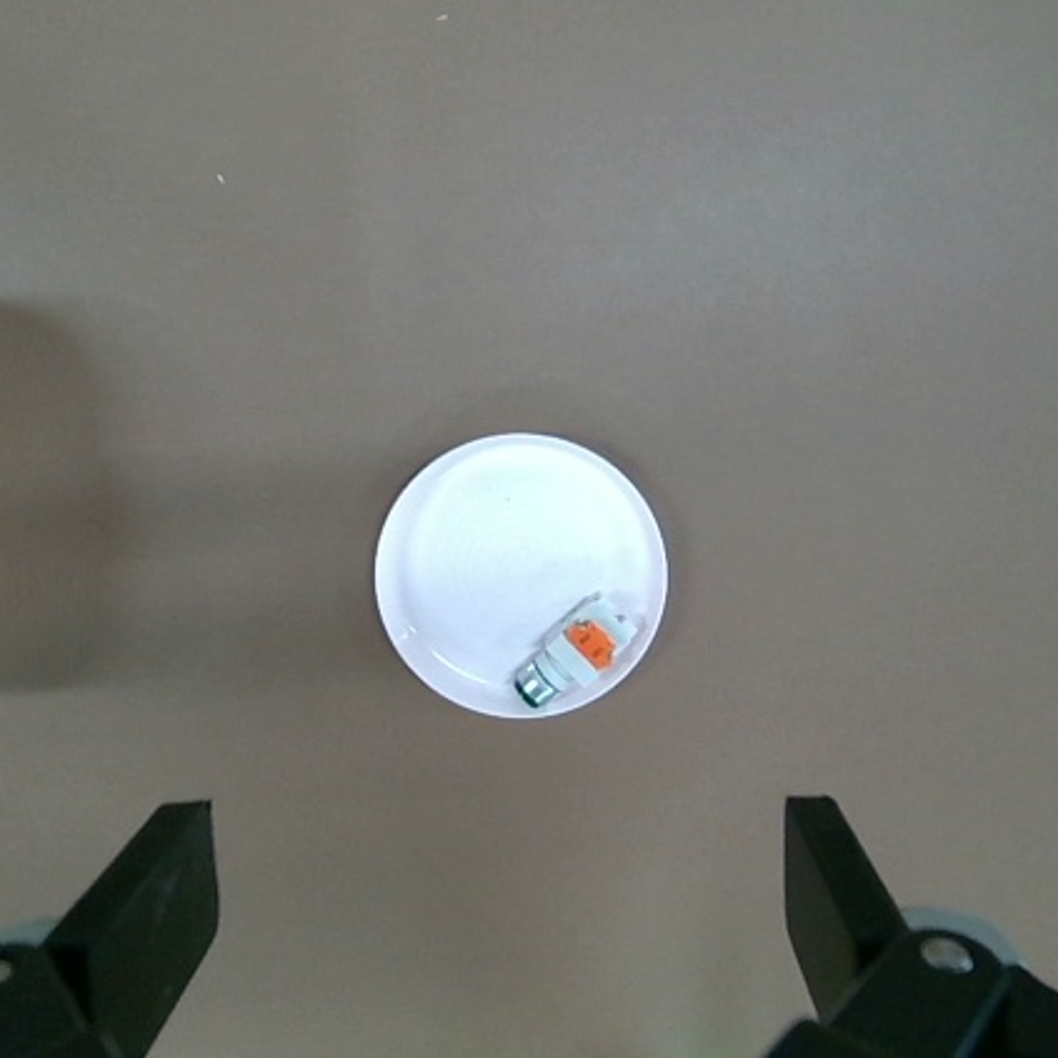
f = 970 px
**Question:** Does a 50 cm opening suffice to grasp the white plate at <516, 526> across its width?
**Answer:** yes

